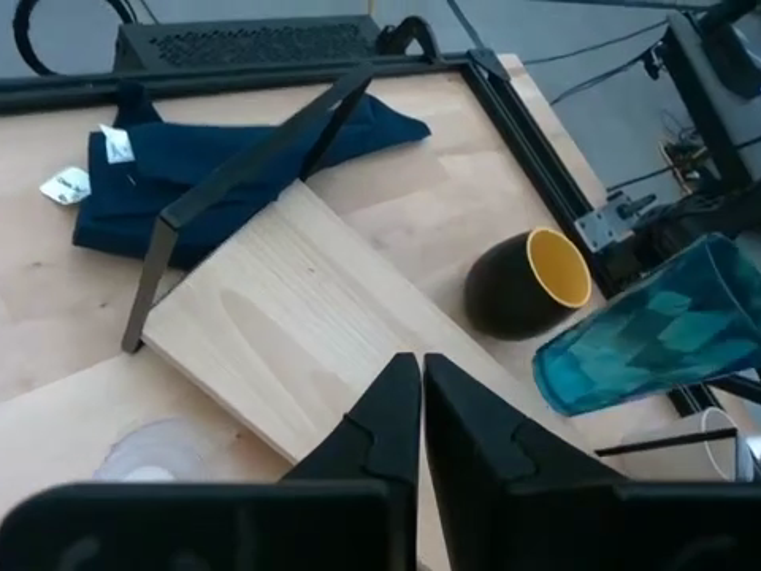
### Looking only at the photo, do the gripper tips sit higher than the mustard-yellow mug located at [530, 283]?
No.

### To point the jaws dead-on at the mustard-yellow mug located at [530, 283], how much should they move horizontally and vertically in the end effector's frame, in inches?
It's 5.2 inches to the right and 4.0 inches down in the gripper's frame.

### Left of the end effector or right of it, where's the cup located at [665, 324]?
For the cup located at [665, 324], it's right.

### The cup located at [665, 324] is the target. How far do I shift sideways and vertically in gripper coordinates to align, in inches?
The in-plane displacement from the gripper axis to the cup located at [665, 324] amounts to 7.0 inches to the right and 3.1 inches down.

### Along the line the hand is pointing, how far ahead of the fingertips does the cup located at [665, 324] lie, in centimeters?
It's 21.1 centimeters.

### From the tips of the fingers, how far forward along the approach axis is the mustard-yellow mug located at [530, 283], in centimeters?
Looks like 35.7 centimeters.

